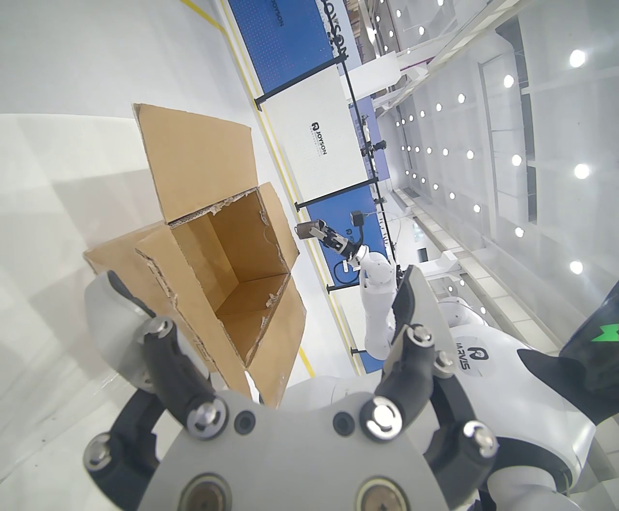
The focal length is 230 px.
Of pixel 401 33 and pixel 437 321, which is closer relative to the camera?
pixel 437 321

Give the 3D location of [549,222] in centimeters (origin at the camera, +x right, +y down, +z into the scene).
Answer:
(475.6, -69.0, 401.2)

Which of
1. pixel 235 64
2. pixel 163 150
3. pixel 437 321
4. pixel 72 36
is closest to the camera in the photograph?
pixel 437 321

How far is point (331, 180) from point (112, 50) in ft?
8.038

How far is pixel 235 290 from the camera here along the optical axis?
1.959 ft

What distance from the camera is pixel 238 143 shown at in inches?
15.98

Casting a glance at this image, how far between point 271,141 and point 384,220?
6.005 ft

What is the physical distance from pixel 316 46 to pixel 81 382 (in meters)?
3.310

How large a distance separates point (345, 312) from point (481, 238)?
4.794 metres

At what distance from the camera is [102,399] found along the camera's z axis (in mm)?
276

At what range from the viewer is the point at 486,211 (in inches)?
218.03

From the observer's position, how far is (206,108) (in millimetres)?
1797

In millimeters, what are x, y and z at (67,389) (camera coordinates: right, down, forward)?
(-265, 150, 247)

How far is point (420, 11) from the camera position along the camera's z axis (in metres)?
4.779

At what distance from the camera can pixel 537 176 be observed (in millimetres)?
3983

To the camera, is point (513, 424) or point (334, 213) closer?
point (513, 424)

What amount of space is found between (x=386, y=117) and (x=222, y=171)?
28.812ft

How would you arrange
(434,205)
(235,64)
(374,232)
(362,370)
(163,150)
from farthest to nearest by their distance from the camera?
(434,205), (362,370), (374,232), (235,64), (163,150)

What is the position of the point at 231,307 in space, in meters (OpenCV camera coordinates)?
(-0.145, 0.107, 0.524)

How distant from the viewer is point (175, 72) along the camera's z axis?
1.528 meters

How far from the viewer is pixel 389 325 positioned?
0.740 m

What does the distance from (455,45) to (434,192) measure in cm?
392.0

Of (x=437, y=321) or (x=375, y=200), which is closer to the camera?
(x=437, y=321)
